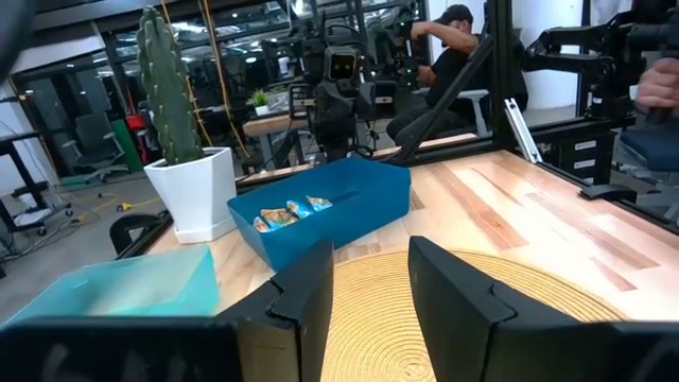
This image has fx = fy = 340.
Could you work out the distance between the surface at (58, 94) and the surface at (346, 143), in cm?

461 centimetres

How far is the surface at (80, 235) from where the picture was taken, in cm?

308 centimetres

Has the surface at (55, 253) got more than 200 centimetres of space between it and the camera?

yes

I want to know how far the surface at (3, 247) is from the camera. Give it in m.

2.94 metres

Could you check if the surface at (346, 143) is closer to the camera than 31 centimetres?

no

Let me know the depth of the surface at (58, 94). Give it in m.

3.85 metres

